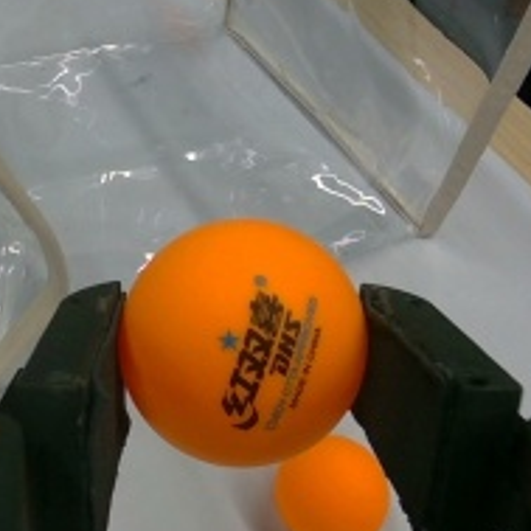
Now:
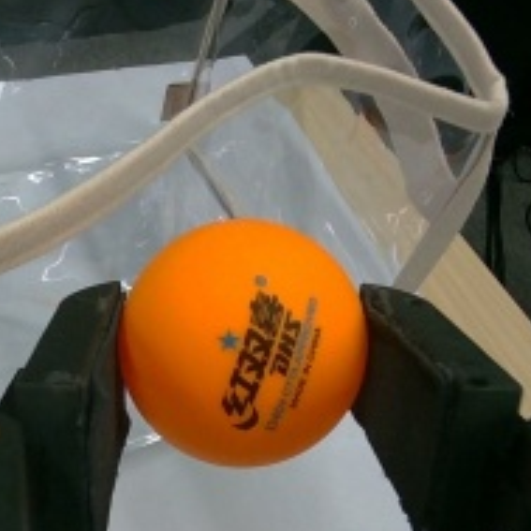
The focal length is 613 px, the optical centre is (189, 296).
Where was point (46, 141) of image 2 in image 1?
[83, 29]
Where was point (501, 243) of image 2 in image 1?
out of view
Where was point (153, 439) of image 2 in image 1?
hidden
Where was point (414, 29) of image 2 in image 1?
out of view
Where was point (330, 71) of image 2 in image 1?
out of view
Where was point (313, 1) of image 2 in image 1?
out of view
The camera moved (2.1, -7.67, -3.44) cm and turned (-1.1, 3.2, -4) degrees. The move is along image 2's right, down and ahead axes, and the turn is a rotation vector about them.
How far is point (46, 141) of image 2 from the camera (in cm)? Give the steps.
Same point in image 1: (83, 29)
Lens distortion: small
Without the rotation = (83, 29) rotated by (1.1, -3.2, 4) degrees = (66, 4)
Parallax in y = 4 − 141 = -137 px
Pixels from centre = 4 − 296 = -292 px
Depth = (focal length × move down − pixels from centre × move ahead) / parallax = (613 × (-7.67) − (-292) × (-3.44)) / (-137) = (-4701.71 − 1004.48) / (-137) = -5706.19 / (-137) = 41.7 cm
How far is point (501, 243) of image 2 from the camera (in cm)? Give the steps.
Same point in image 1: out of view, so can't triangulate
Depth ≈ 141.5 cm
